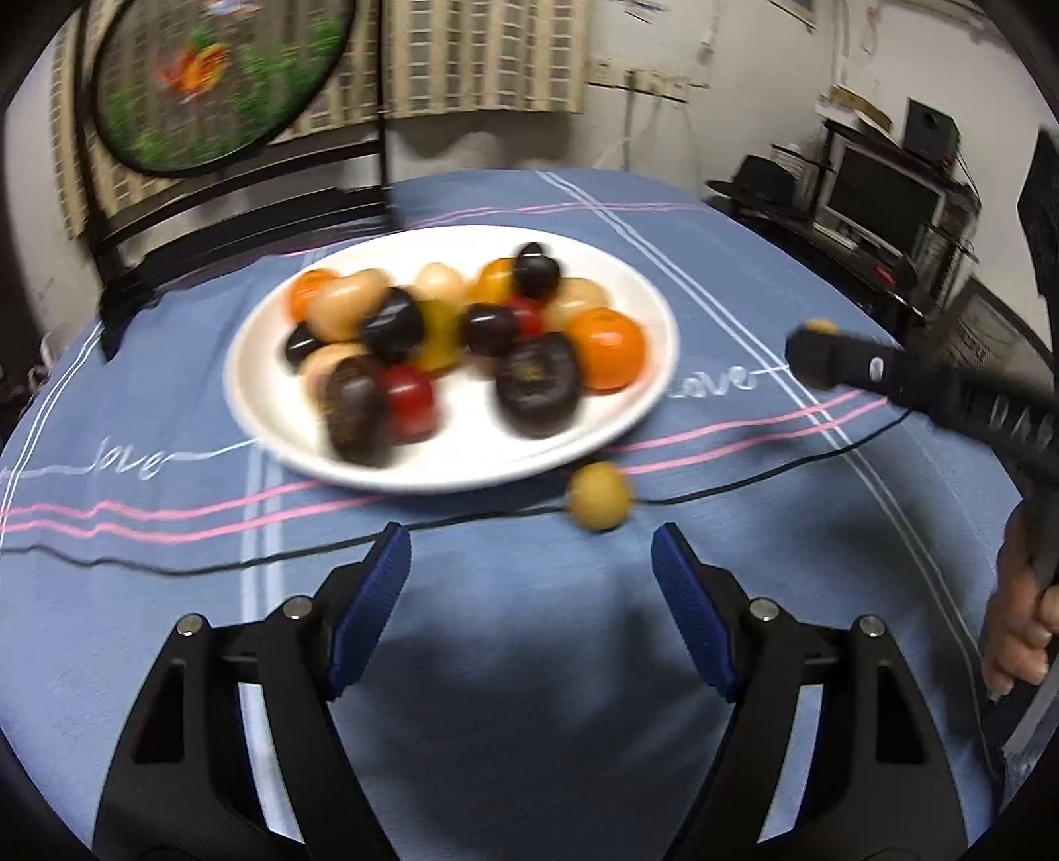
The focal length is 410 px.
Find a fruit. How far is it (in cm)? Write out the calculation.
Position in the image: (608, 342)
Edges: (594, 309), (625, 386)
Size in pixels = √((625 − 594)² + (386 − 309)²) = 83 px
Physical size ≈ 4.1 cm
Depth = focal length × physical size / size in pixels = 410 × 4.1 / 83 = 20.3 cm
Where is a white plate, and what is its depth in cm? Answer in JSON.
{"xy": [472, 450], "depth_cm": 18.2}
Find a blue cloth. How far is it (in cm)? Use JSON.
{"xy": [556, 653], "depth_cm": 12.6}
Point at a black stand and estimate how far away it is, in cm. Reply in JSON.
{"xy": [200, 252], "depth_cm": 29.9}
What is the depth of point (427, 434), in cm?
18.7
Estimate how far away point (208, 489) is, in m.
0.158
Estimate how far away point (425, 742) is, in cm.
10.0
